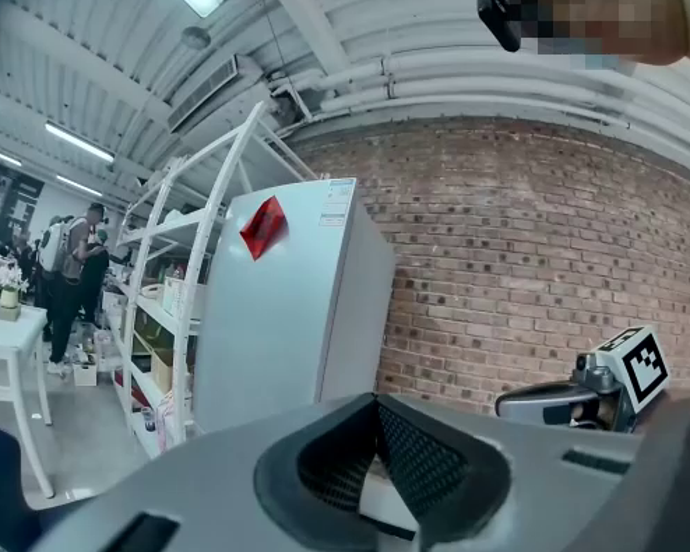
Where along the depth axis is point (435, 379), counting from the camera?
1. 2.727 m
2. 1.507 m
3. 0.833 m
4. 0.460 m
3
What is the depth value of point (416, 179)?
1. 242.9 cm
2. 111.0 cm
2
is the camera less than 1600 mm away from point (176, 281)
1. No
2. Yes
2
